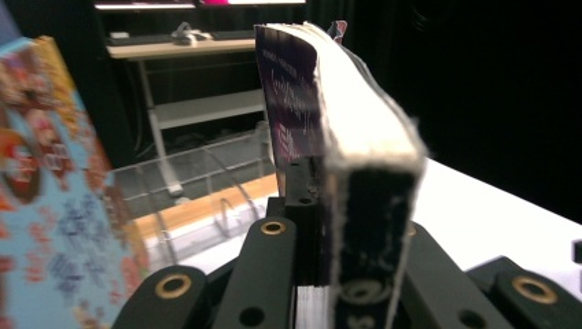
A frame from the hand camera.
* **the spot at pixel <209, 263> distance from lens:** 0.402 metres.
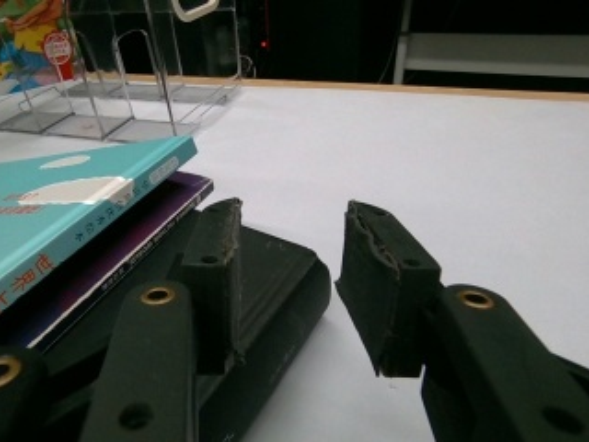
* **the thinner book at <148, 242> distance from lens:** 0.171 metres.
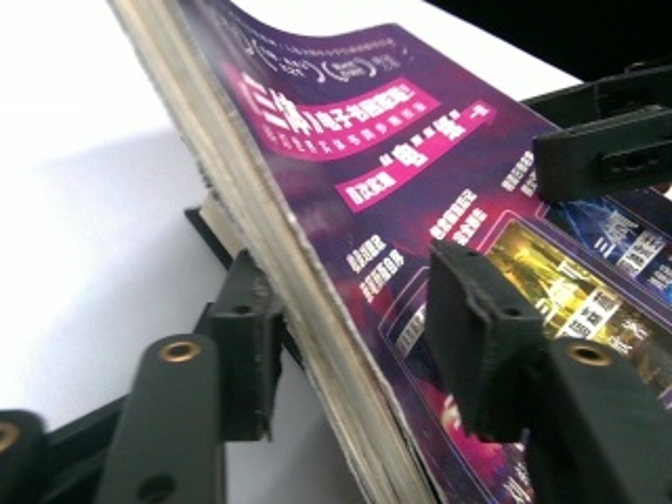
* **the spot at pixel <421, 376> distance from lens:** 0.118 metres.
